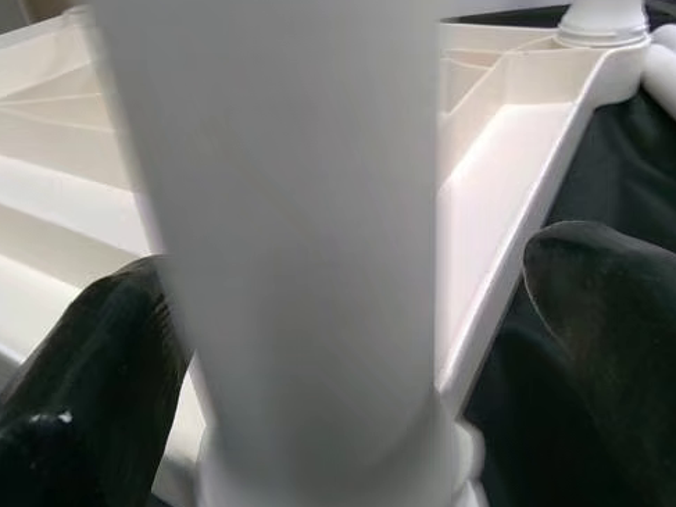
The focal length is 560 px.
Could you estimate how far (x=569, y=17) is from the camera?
14.09 inches

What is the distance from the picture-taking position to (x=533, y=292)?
0.098m

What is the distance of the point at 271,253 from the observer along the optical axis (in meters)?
0.061

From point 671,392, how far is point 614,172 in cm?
23.5

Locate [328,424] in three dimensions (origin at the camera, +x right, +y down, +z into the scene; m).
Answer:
(-0.001, 0.021, 0.072)

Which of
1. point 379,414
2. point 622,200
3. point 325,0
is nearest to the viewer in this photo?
point 325,0

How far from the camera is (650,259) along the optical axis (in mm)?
75

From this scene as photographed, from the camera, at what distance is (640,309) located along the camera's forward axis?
0.234 ft

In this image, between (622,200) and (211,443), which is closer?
(211,443)

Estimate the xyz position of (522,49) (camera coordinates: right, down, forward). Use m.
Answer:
(0.111, -0.123, 0.333)

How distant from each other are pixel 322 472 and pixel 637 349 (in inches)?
1.68

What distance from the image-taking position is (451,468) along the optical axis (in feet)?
0.292

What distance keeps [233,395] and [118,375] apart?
16mm

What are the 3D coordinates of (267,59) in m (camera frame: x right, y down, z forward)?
(-0.007, -0.019, 0.054)

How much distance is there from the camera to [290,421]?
0.073 metres

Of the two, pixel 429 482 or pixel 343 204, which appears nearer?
pixel 343 204

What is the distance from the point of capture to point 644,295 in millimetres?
71

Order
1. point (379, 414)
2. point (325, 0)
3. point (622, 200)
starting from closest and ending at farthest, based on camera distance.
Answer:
point (325, 0) → point (379, 414) → point (622, 200)

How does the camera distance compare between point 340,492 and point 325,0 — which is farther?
point 340,492

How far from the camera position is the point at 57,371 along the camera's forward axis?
0.062 m

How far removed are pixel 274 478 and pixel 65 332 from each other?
0.111 feet

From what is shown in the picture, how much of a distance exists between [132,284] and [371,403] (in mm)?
35
